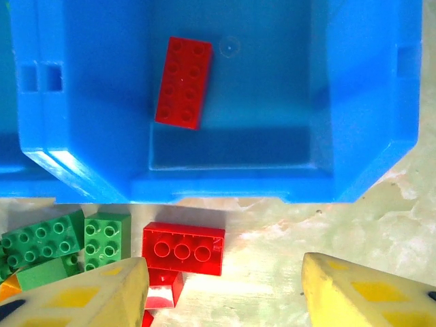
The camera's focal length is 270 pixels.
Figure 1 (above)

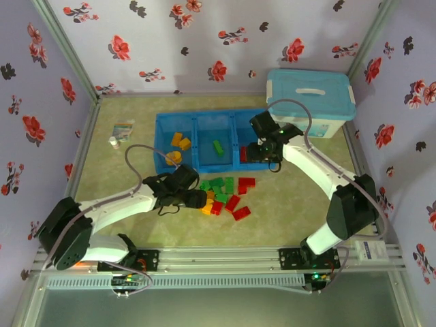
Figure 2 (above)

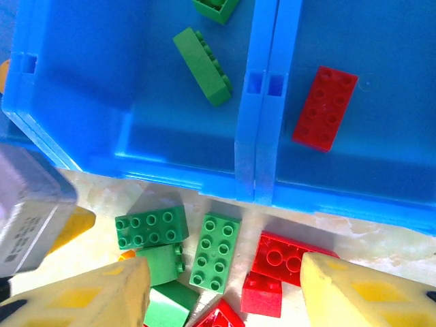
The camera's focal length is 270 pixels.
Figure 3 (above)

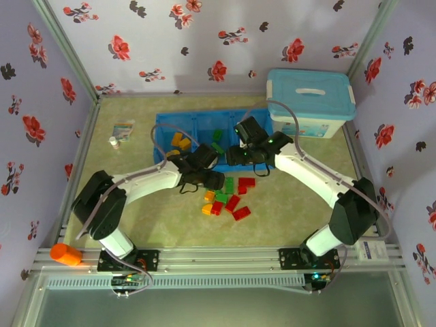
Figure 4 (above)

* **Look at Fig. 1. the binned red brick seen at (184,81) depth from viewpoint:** 19.5 cm
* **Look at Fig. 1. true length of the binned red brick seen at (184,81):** 6.4 cm
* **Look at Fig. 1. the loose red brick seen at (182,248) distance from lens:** 21.0 cm
